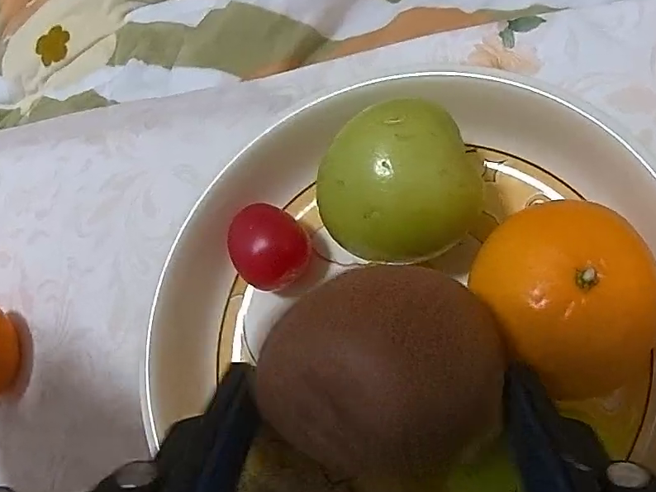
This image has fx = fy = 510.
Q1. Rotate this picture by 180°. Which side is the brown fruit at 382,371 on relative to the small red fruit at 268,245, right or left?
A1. left

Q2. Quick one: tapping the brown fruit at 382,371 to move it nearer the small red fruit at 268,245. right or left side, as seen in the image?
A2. right

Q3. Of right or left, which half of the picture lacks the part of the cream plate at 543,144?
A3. left

